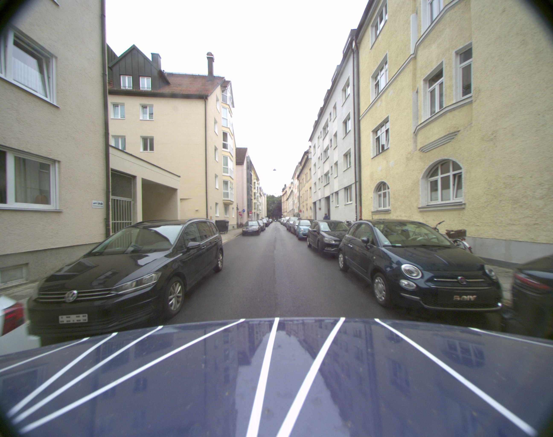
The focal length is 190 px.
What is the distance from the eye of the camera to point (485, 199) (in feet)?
17.5

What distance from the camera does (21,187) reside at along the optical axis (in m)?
4.81

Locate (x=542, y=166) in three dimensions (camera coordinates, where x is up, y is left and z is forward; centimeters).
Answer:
(118, -574, 421)

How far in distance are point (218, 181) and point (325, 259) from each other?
1542 centimetres

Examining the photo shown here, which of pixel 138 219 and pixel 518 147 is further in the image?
pixel 138 219

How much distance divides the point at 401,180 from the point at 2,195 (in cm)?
1263

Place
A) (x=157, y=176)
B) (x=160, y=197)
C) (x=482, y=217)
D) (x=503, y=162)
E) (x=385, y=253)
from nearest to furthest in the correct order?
(x=385, y=253), (x=503, y=162), (x=482, y=217), (x=157, y=176), (x=160, y=197)

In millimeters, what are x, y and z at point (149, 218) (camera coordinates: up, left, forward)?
(138, 7515, 11427)

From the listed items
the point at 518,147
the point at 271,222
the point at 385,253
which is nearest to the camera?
the point at 385,253

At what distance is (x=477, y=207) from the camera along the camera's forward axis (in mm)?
5551

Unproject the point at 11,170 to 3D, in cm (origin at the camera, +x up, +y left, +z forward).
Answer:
(117, 617, 450)

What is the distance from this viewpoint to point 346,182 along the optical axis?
15.7 meters

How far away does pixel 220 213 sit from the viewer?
2046cm

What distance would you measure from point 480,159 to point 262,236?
14452 mm

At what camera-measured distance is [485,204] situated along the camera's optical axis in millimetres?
5350

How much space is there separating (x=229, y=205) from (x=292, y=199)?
4703 centimetres

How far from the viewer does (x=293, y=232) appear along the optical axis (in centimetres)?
1911

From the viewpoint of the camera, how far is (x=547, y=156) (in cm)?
412

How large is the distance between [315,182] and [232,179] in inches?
474

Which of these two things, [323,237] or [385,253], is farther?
[323,237]

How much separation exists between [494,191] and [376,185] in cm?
614

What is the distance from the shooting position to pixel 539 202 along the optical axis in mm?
4249

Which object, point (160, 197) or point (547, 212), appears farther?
point (160, 197)
